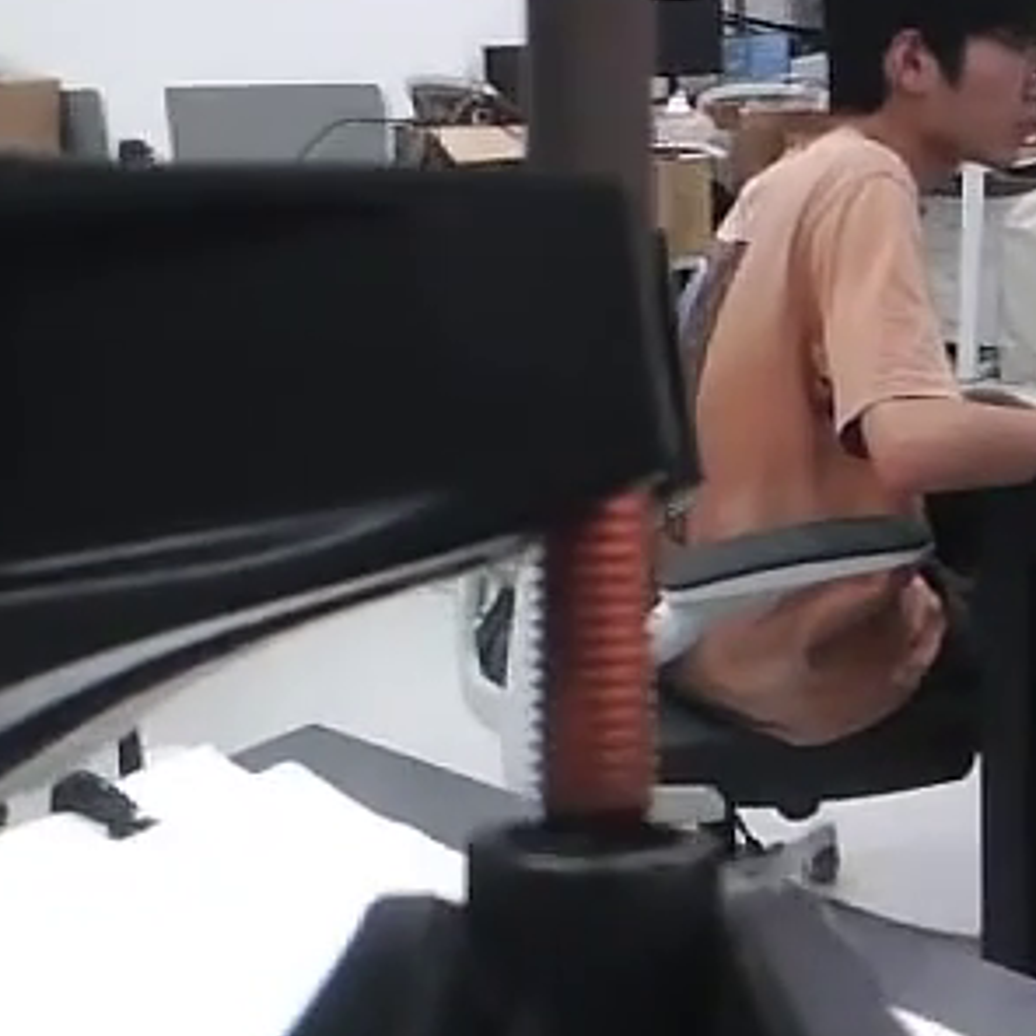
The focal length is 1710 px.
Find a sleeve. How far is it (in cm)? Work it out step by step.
Position in the image: (883, 355)
Endpoints: (847, 188), (893, 396)
Size in pixels = sqrt((893 - 847)**2 + (396 - 188)**2) = 213 px
Real size ~ 19.3 cm
Depth = focal length * real size / size in pixels = 1710 * 19.3 / 213 = 154.9 cm
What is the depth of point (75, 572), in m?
0.12
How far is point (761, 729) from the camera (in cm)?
167.5
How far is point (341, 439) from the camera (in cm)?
12.0
